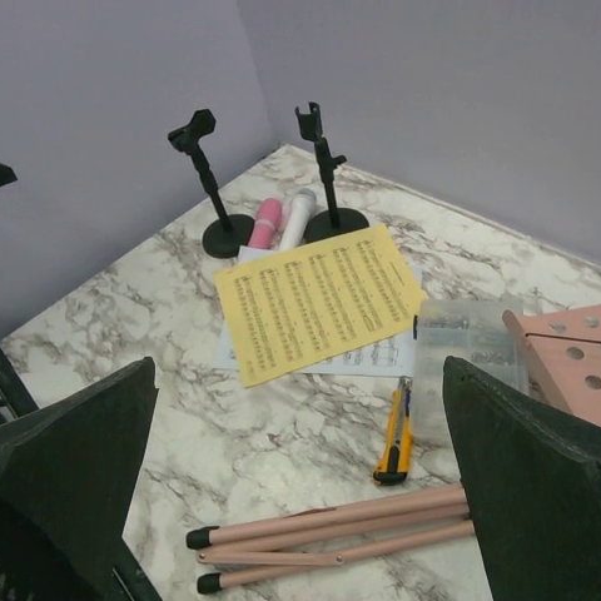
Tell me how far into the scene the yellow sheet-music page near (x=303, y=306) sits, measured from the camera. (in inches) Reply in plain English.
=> The distance between the lens and the yellow sheet-music page near (x=303, y=306) is 30.0 in.
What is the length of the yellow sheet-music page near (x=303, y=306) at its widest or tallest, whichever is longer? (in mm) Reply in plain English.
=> Taking its longest dimension, the yellow sheet-music page near (x=303, y=306) measures about 298 mm.
